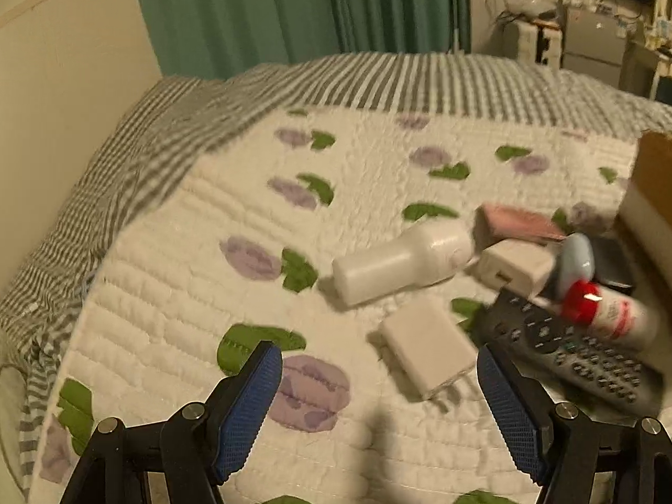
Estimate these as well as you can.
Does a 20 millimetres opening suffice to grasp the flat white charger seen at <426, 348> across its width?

nope

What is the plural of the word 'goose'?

geese

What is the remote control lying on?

a quilted, patterned bed cover

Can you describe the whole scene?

A gripper with two blue-padded fingers reaches over a pale quilted cover with purple and green patches. Several small items, including a dark remote and some white objects, are gathered toward the right. A striped cloth and a green curtain are visible behind them.

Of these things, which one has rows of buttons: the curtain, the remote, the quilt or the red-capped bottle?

Remote

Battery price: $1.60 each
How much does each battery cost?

Each battery costs $1.60.

